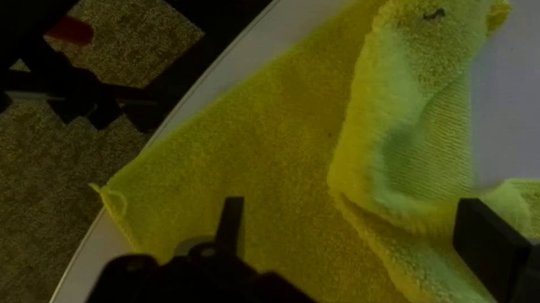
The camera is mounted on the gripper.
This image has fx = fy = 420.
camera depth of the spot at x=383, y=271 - 9.5 inches
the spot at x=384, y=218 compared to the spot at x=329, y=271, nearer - The spot at x=384, y=218
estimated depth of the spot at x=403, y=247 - 8.2 inches
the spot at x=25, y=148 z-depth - 41.3 inches
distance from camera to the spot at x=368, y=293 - 9.6 inches
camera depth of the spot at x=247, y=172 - 9.4 inches
